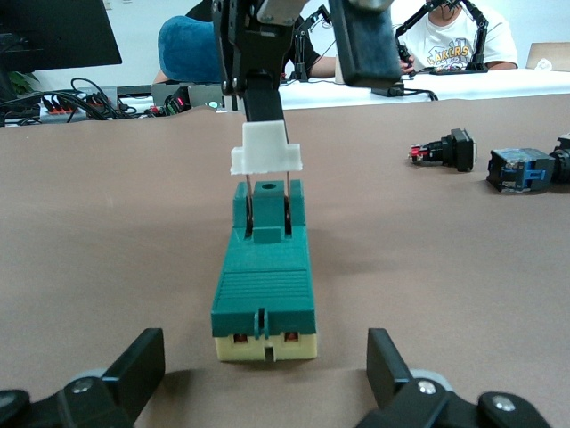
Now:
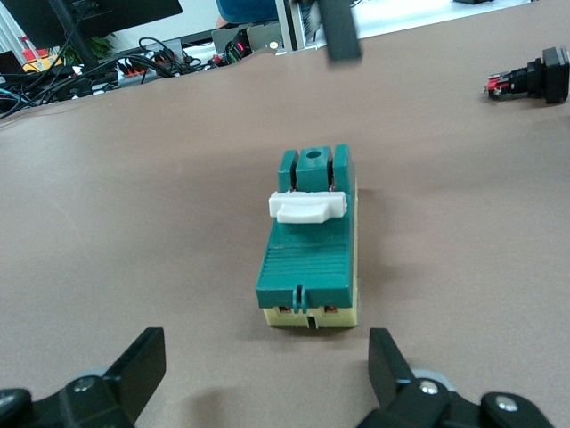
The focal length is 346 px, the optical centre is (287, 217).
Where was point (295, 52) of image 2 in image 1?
[235, 112]
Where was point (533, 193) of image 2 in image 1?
[462, 238]
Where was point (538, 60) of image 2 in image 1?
[449, 136]
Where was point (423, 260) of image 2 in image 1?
[376, 293]
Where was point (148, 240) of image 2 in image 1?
[68, 272]
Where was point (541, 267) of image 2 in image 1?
[480, 298]
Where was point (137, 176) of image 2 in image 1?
[57, 207]
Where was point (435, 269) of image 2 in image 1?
[388, 301]
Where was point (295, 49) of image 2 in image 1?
[235, 109]
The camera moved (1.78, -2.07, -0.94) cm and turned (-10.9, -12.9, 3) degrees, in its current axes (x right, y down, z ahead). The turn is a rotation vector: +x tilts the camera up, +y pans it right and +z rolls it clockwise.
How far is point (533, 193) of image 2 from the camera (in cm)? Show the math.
In image 1: (462, 238)
Lens distortion: small
Without the rotation = (462, 238) rotated by (10.9, 12.9, -3) degrees = (576, 157)
Disparity in x = 576 - 533 = 43 px
Pixels from centre = 576 - 287 = 289 px
Depth = (focal length · move right - pixels from centre · move ahead) / disparity = (346 · 1.78 - 289 · (-0.94)) / 43 = (615.88 - (-271.66)) / 43 = 887.54 / 43 = 20.6 cm
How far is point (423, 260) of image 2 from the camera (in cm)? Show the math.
In image 1: (376, 293)
Lens distortion: small
Without the rotation = (376, 293) rotated by (10.9, 12.9, -3) degrees = (465, 222)
Disparity in x = 465 - 423 = 42 px
Pixels from centre = 465 - 287 = 178 px
Depth = (focal length · move right - pixels from centre · move ahead) / disparity = (346 · 1.78 - 178 · (-0.94)) / 42 = (615.88 - (-167.32)) / 42 = 783.2 / 42 = 18.6 cm
